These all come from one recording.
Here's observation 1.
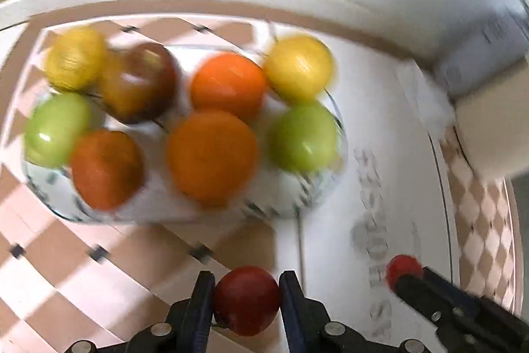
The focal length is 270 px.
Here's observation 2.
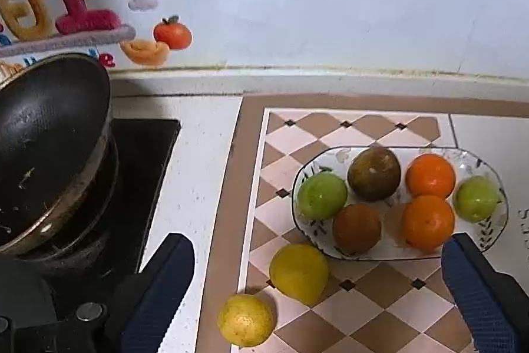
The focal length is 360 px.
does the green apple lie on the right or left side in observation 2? Right.
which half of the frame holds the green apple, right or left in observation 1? Left.
